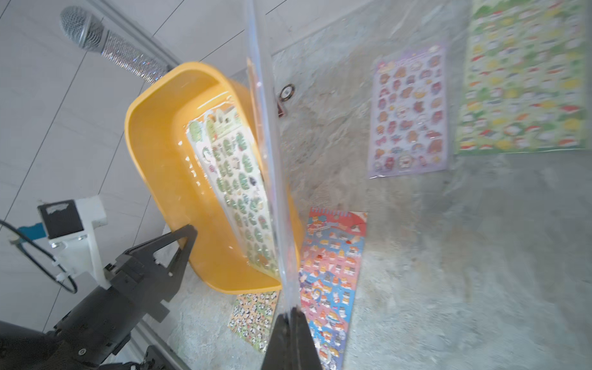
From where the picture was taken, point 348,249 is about 30 cm away.
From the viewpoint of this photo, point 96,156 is 58 cm away.
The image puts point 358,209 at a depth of 32 cm.
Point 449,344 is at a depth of 21 cm.
